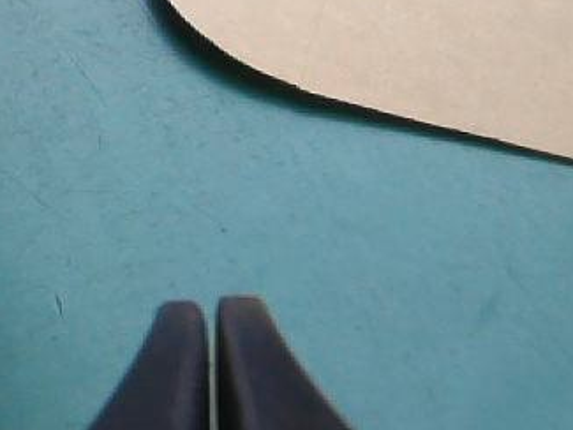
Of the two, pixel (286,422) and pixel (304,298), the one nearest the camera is pixel (286,422).
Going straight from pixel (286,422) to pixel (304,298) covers 21.9 centimetres.
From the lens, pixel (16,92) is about 34.5 centimetres away.
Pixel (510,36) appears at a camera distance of 38.3 centimetres.
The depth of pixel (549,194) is 33.9 centimetres.
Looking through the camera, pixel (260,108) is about 35.1 centimetres away.
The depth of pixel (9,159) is 32.7 centimetres.
